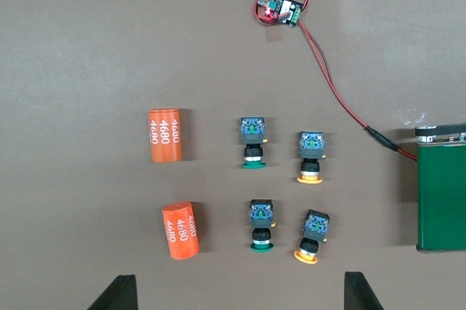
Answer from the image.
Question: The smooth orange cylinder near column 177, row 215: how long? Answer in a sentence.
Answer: My estimate is 0.087 meters.

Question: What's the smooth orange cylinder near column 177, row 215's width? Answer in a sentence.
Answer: My estimate is 0.044 meters.

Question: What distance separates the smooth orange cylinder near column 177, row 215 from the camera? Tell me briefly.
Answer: Roughly 0.540 meters.

